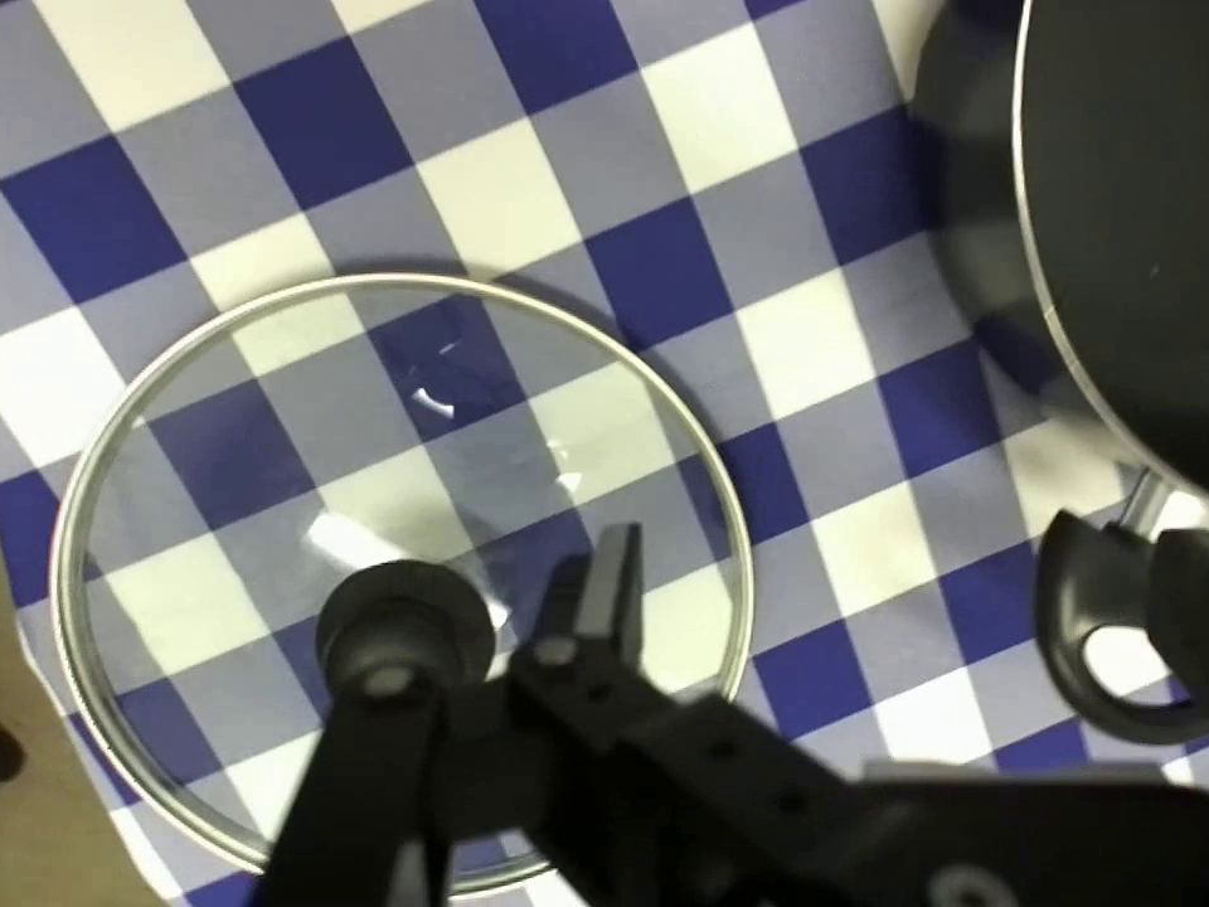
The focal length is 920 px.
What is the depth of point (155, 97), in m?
0.297
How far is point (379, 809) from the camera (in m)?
0.088
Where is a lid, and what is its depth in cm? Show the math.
Location: (389, 417)
Edge pixels: (63, 655), (697, 423)
Apparent span = √((697 − 63)² + (655 − 423)²) = 675 px
Actual span ≈ 24.8 cm
Distance = focal length × actual span ÷ apparent span = 920 × 24.8 ÷ 675 = 33.8 cm
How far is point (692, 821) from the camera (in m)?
0.088
